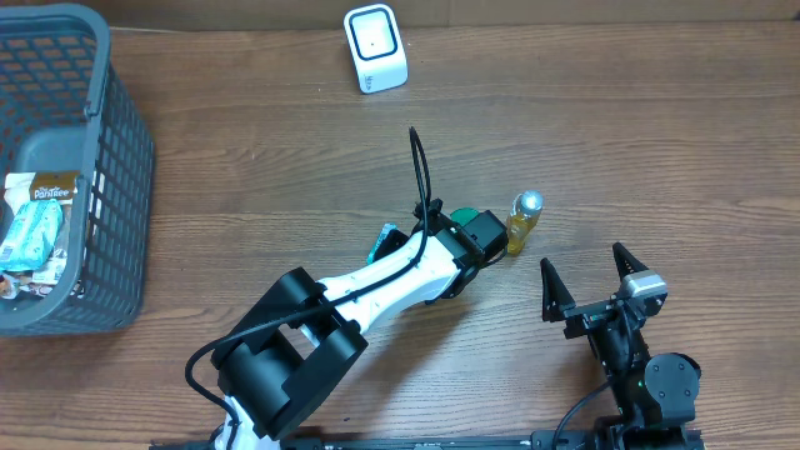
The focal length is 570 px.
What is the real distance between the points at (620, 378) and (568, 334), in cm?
8.1
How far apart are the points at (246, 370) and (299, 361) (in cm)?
4.5
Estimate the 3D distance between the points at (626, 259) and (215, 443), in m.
0.548
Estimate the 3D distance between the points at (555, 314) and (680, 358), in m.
0.145
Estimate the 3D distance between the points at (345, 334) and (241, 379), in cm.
10.0
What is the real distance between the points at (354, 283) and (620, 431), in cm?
36.9
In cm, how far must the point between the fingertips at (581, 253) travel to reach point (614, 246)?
4.7
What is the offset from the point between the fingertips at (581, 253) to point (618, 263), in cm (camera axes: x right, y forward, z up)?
5.1, 0.9, -1.4
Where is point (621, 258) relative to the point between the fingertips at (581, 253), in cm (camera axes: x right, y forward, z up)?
5.4, 0.4, -0.7
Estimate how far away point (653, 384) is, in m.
0.586
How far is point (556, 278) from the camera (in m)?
0.710
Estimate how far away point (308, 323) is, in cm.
50.3
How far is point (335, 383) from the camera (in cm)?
47.5
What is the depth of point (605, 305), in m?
0.683
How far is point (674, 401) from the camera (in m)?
0.579
